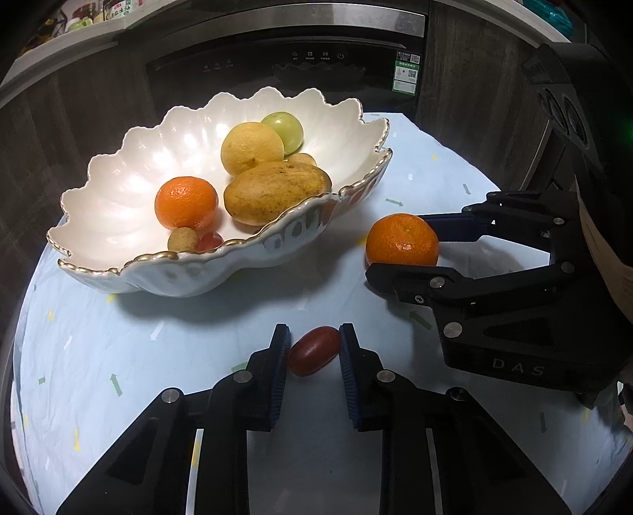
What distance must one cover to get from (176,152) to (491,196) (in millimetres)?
307

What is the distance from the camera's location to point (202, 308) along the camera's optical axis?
136 millimetres

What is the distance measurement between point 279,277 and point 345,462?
111mm

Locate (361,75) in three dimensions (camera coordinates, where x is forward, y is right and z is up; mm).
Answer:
(329, 87, 347)

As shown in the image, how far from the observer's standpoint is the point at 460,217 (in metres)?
0.124

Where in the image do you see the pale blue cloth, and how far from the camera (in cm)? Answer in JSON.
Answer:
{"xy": [119, 357], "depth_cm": 11.1}

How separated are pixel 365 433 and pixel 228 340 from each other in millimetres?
86

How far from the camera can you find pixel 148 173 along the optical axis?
0.674 feet

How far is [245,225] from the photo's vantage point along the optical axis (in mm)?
169

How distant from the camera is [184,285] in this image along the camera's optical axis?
9.4 centimetres

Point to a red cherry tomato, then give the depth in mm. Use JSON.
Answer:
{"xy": [313, 351], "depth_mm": 108}

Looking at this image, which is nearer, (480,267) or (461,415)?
(461,415)

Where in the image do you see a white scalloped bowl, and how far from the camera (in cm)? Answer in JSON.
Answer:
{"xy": [119, 222], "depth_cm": 16.3}

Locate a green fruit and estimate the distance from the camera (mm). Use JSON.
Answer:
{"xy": [286, 131], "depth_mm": 206}

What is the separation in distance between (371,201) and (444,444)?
182 millimetres

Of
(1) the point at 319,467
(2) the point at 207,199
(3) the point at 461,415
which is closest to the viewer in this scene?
(3) the point at 461,415

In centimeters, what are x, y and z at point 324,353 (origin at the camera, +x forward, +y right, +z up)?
(11.0, 0.5, -4.0)

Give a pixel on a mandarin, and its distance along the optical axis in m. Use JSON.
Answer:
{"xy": [186, 203], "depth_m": 0.137}

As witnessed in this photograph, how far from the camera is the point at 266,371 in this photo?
84 millimetres

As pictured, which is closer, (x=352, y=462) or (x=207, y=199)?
(x=352, y=462)

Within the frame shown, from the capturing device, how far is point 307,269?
153 millimetres

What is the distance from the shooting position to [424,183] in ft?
0.697

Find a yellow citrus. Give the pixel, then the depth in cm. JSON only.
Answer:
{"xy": [251, 147], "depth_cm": 16.3}
